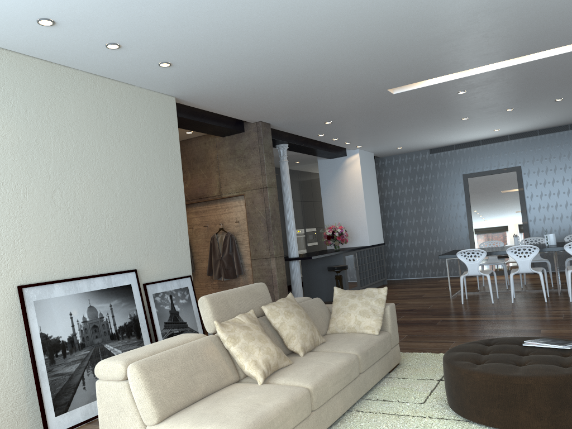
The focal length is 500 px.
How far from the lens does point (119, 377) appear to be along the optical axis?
9.05 feet

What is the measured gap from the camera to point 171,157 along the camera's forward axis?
5431mm

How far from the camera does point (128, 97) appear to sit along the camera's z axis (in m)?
4.98

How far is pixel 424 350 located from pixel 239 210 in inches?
139

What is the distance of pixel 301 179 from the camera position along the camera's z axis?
1298cm

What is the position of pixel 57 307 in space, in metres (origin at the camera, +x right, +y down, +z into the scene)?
(-1.83, 0.75, 3.98)

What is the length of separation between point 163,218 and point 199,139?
2.77 m

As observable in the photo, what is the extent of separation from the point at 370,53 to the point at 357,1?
1183 mm

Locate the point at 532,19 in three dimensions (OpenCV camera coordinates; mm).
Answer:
(2203, -1743, 4435)

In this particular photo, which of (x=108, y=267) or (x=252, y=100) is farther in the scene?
(x=252, y=100)

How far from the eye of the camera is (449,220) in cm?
1136

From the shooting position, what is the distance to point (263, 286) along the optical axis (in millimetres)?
4043

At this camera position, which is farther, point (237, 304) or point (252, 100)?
point (252, 100)

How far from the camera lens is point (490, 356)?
3.30 meters

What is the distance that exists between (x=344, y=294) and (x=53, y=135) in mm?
2914

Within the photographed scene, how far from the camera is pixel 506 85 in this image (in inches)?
259

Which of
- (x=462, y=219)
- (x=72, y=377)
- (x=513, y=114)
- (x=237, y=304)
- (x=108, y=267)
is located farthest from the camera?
(x=462, y=219)

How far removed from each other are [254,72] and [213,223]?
319 cm

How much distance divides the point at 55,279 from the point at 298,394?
233 cm

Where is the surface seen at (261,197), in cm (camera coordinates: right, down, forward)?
(-35, -25, 715)

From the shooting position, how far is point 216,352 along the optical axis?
3.21 m

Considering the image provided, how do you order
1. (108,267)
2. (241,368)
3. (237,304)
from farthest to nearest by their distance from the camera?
1. (108,267)
2. (237,304)
3. (241,368)

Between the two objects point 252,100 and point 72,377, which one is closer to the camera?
point 72,377
